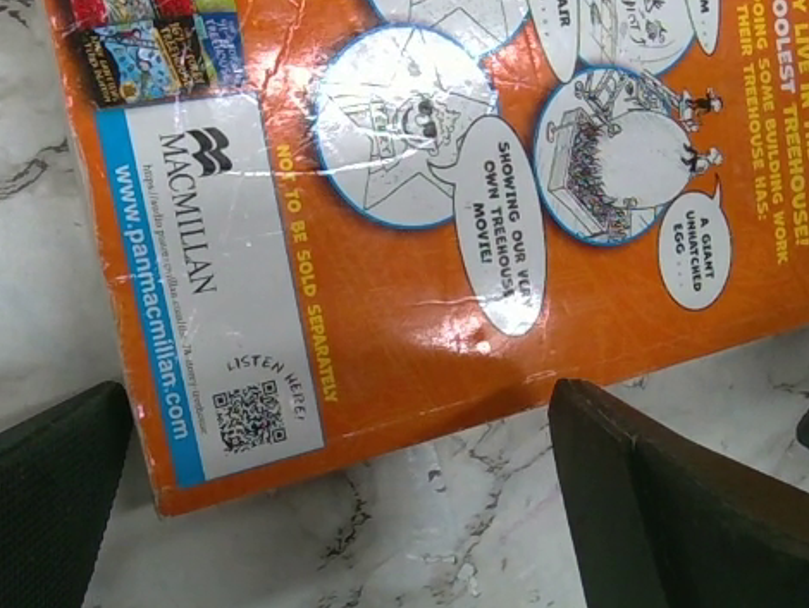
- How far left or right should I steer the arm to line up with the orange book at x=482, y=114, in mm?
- Right 29 millimeters
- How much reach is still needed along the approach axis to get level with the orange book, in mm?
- 42 millimeters
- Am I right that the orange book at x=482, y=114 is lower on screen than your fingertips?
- No
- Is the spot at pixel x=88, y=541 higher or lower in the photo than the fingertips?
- Lower
